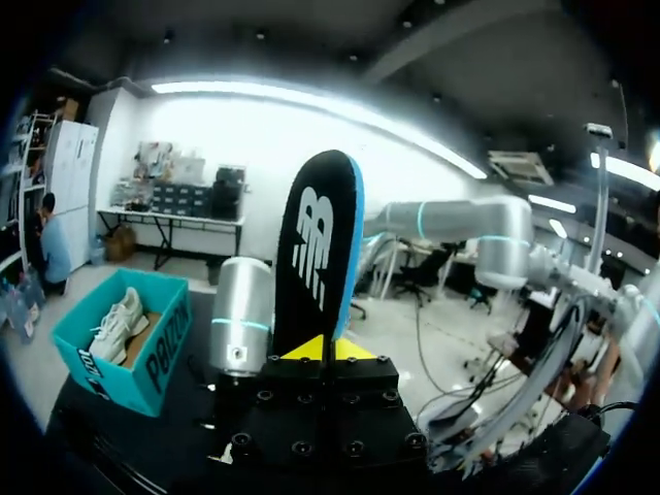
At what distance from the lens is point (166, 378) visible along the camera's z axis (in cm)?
33.8

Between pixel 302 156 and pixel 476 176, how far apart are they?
11.666ft

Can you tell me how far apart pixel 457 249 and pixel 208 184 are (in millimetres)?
4437

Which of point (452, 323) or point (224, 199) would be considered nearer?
point (224, 199)

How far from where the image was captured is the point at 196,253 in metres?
2.741

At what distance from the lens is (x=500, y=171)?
2.853 meters

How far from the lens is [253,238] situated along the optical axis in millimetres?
2919

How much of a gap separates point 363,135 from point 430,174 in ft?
4.723

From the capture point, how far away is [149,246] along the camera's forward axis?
8.176 feet

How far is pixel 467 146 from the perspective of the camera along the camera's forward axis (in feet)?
9.861

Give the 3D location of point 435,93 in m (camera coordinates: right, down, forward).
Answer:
(1.598, -2.473, 2.395)

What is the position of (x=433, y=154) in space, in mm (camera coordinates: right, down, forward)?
(1854, -1817, 3370)

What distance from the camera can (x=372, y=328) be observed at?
87.72 inches

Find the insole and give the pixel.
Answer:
[321,249]

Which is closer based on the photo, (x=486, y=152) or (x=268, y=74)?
(x=268, y=74)

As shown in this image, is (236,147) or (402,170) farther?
(402,170)

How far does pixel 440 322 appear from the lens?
102.28 inches

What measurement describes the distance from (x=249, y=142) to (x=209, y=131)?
2.057 feet
